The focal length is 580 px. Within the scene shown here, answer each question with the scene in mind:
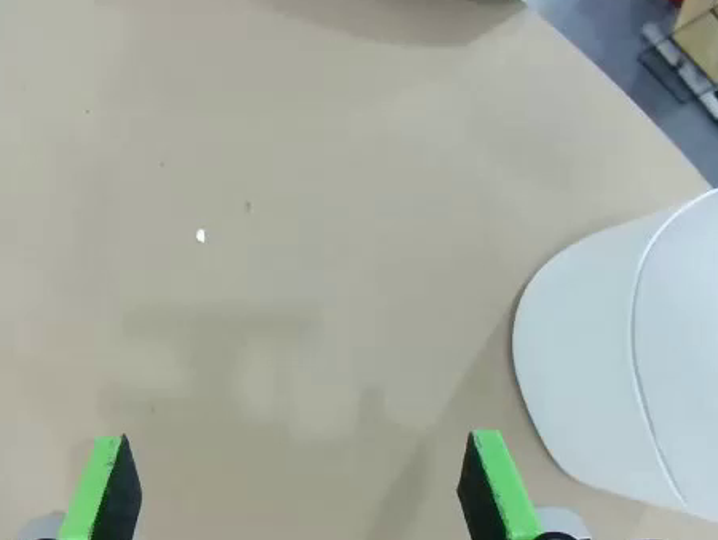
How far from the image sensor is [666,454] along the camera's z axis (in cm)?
18.5

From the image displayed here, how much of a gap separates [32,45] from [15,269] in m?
0.110

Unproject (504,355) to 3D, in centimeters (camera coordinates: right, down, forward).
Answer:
(7.1, 4.1, 27.3)

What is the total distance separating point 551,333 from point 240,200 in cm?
14.8

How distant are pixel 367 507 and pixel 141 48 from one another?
9.37 inches

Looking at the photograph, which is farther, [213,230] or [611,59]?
[611,59]

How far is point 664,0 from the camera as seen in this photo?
160.7 centimetres

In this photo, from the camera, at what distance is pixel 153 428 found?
0.228 meters

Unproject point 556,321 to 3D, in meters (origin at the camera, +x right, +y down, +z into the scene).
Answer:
(0.086, 0.022, 0.242)

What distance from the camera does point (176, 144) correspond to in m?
0.248

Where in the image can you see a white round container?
[635,361]

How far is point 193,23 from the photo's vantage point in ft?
0.849

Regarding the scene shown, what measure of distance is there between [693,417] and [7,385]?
0.869 ft

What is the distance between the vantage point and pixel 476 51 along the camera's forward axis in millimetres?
297

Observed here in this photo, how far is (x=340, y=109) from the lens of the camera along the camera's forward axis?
271 millimetres

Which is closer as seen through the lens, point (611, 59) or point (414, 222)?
point (414, 222)

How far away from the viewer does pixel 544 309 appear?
0.831 ft

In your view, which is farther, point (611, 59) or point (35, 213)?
point (611, 59)
